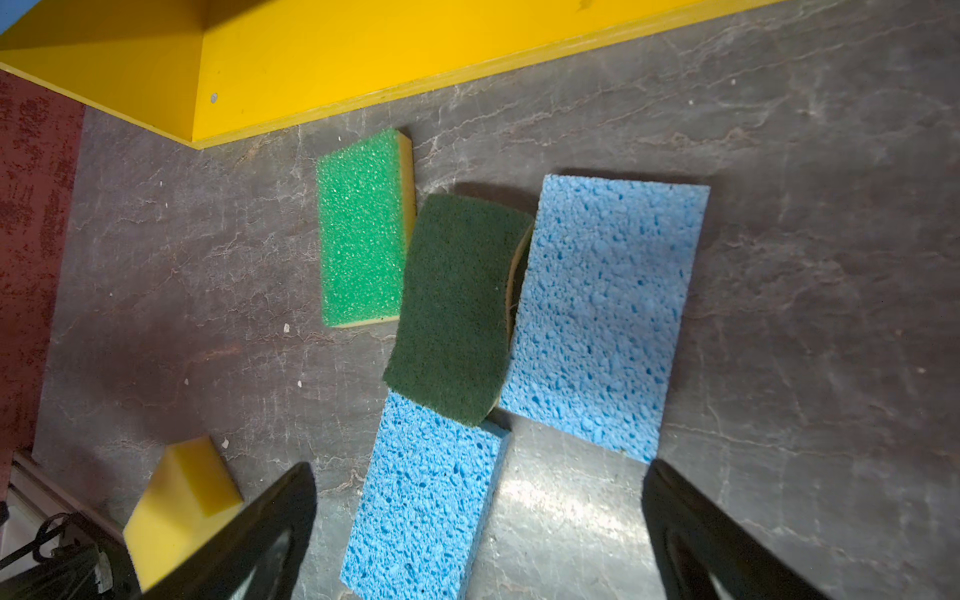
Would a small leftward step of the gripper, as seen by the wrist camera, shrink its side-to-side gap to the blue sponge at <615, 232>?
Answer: no
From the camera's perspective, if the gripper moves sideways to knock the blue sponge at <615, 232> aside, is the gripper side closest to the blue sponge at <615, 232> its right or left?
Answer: right
